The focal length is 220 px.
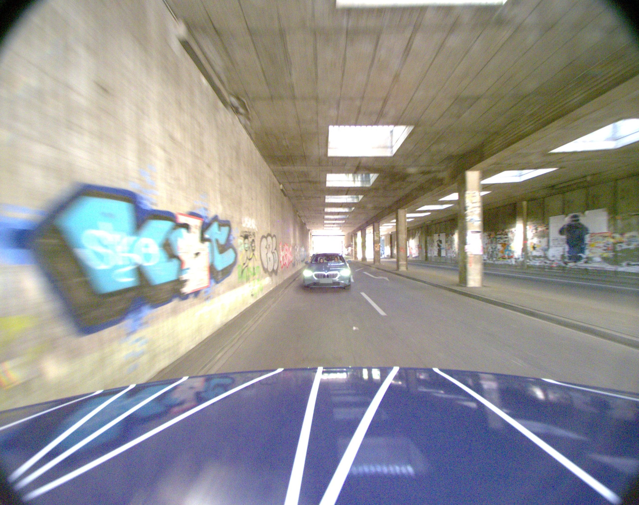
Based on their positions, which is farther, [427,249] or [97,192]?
[427,249]

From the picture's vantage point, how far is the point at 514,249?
15.7 m

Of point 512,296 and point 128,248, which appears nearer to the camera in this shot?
point 128,248

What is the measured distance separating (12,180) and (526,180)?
52.8 ft

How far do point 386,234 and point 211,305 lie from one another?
150ft

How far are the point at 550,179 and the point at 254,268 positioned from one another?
14677 millimetres

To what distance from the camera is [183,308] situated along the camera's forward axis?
3352 millimetres

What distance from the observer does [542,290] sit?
8.13 meters

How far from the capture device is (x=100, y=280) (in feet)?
7.00

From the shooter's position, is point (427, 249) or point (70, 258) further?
point (427, 249)

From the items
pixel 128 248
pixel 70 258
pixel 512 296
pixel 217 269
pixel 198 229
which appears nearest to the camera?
pixel 70 258

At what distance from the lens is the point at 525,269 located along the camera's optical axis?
1476 centimetres

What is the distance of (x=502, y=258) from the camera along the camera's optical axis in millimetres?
16806

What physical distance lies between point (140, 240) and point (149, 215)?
356mm

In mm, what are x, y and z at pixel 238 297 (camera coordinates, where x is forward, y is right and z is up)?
(5476, -2013, -1028)

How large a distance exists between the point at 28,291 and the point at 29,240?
1.21 feet

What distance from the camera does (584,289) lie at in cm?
829

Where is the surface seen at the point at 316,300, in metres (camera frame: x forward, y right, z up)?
(7.75, -0.15, -1.57)

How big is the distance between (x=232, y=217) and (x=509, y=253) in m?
19.0

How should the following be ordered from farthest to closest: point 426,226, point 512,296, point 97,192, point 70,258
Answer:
point 426,226
point 512,296
point 97,192
point 70,258

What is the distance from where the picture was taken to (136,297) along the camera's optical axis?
8.23ft

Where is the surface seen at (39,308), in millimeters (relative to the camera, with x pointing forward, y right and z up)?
(1660, -2079, -395)

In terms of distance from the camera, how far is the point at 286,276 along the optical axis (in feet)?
41.8
